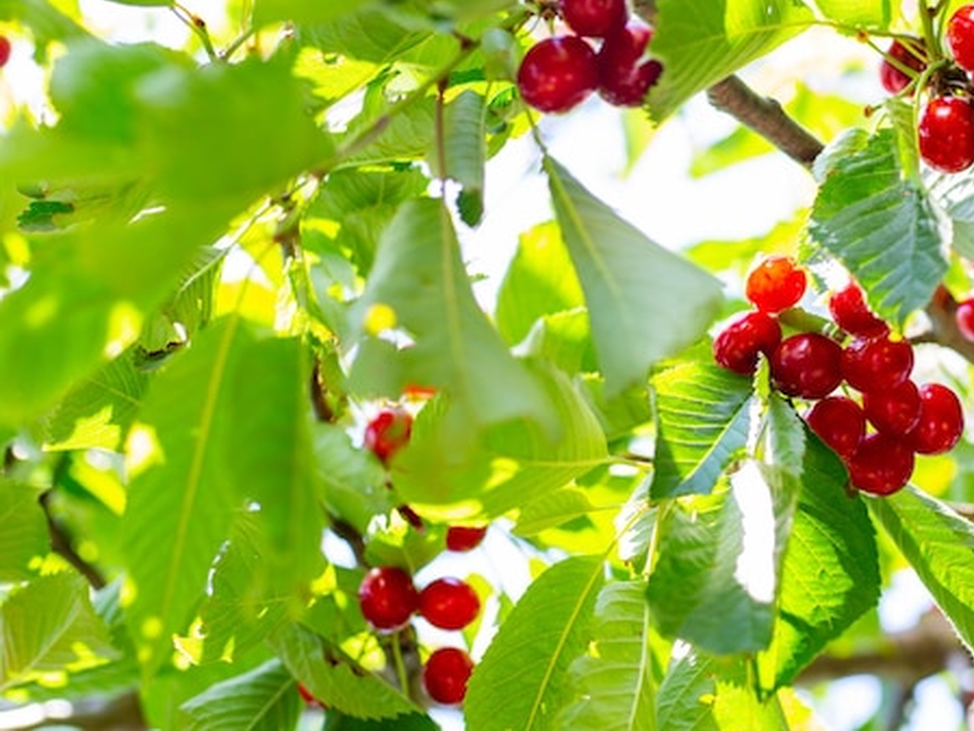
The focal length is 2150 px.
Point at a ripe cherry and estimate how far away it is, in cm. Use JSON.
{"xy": [628, 66], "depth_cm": 52.4}
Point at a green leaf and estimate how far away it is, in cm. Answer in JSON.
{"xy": [821, 569], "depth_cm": 52.4}
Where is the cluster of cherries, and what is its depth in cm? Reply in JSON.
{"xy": [842, 378], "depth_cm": 55.7}
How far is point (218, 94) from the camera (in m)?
0.416
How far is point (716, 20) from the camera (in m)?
0.531
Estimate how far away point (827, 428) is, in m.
0.551
